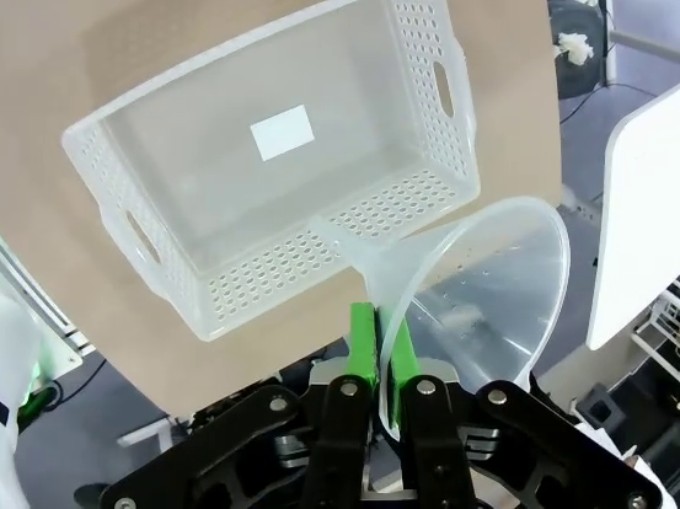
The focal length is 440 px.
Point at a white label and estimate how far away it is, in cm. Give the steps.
Location: (282, 133)
Edges: (257, 143), (308, 122)
Size in pixels = sqrt((308 - 257)^2 + (143 - 122)^2) = 55 px
Physical size ≈ 4.9 cm
Distance = focal length * physical size / size in pixels = 440 * 4.9 / 55 = 39.2 cm
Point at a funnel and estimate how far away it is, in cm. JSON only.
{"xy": [476, 284], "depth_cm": 18.2}
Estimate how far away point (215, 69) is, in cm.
33.0
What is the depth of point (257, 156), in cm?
38.1
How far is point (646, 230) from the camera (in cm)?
78.0
